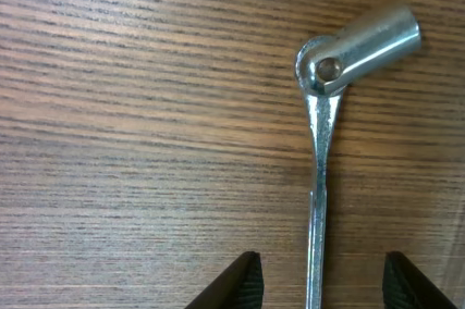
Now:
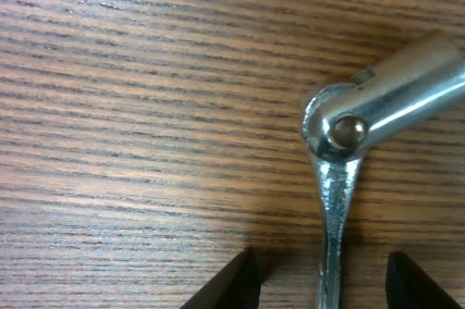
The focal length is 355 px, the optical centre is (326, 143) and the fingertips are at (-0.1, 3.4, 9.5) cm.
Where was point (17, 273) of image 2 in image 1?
[68, 198]
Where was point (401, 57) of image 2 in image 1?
[368, 15]
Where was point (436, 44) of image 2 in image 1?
[394, 5]
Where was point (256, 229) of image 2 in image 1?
[259, 161]
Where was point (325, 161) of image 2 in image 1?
[313, 96]
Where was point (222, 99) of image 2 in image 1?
[234, 53]
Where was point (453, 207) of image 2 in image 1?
[418, 145]
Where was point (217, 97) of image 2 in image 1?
[229, 51]
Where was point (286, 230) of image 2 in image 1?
[284, 163]
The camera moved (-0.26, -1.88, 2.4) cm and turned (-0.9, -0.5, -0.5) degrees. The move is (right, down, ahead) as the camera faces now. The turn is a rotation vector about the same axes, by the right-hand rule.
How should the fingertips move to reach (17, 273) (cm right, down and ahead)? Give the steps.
Same point in image 1: (68, 198)
Lens distortion: small
With the camera's turn undone = (68, 198) rotated by (0.9, 0.5, 0.5) degrees = (73, 190)
Parallax in y = 190 - 273 = -83 px
Pixels from centre = 190 - 143 = 47 px
Depth = (focal length × move down - pixels from centre × move ahead) / parallax = (355 × (-1.88) - 47 × 2.4) / (-83) = (-667.4 - 112.8) / (-83) = -780.2 / (-83) = 9.4 cm
Right of the camera = (x - centre x) × depth / focal length = (17 - 326) × 9.4 / 355 = -8.2 cm
Down from the camera = (y - centre y) × depth / focal length = (273 - 143) × 9.4 / 355 = 3.4 cm
From the fingertips = (right, down, depth) - fingertips = (-8.2, 3.4, 9.4) - (-0.1, 3.4, 9.5) = (-8.1, 0.0, -0.1) cm
Between the fingers? no
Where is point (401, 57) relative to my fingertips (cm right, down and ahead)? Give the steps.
Same point in image 1: (368, 15)
Lens distortion: small
With the camera's turn undone = (368, 15) rotated by (0.9, 0.5, 0.5) degrees = (373, 9)
Parallax in y = 9 - 57 = -48 px
Pixels from centre = 9 - 143 = -134 px
Depth = (focal length × move down - pixels from centre × move ahead) / parallax = (355 × (-1.88) - (-134) × 2.4) / (-48) = (-667.4 - (-321.6)) / (-48) = -345.8 / (-48) = 7.2 cm
Right of the camera = (x - centre x) × depth / focal length = (401 - 326) × 7.2 / 355 = 1.5 cm
Down from the camera = (y - centre y) × depth / focal length = (57 - 143) × 7.2 / 355 = -1.7 cm
From the fingertips = (right, down, depth) - fingertips = (1.5, -1.7, 7.2) - (-0.1, 3.4, 9.5) = (1.6, -5.1, -2.3) cm
Between the fingers? no
